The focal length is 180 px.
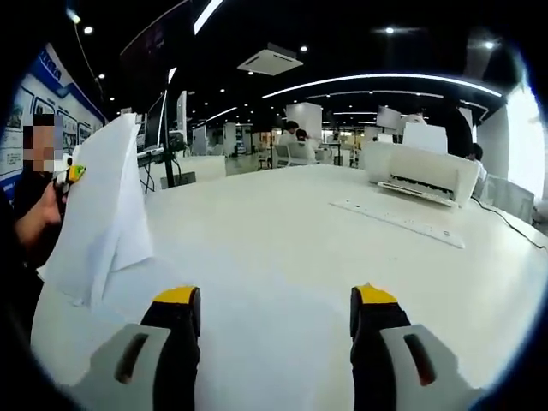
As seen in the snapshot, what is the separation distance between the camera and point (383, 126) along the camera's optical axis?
2.377 metres

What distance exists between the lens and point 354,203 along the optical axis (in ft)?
1.246

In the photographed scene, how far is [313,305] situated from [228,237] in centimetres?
15.7

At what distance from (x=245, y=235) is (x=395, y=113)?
335.9 centimetres

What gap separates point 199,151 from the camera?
148.03 inches

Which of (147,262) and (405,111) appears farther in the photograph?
(405,111)

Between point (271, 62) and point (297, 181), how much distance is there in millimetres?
3213

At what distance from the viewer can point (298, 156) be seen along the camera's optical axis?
3042mm

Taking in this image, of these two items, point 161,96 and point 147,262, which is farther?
point 161,96

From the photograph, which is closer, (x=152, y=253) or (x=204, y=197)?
(x=152, y=253)

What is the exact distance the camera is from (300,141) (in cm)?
293.2

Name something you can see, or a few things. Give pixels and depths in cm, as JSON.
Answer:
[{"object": "white printer", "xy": [425, 171], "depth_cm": 41.9}, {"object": "white table", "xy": [274, 230], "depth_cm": 26.9}, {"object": "long white power strip", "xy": [398, 222], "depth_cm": 27.5}]

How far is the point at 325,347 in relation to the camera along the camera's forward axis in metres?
0.094

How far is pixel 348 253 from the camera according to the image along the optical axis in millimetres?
205

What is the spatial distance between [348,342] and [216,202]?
37.9 cm

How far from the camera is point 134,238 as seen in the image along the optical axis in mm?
175

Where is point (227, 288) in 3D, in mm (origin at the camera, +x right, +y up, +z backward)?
(-44, -75, -153)

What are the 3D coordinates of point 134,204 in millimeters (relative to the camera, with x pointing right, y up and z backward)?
(-180, 6, -181)
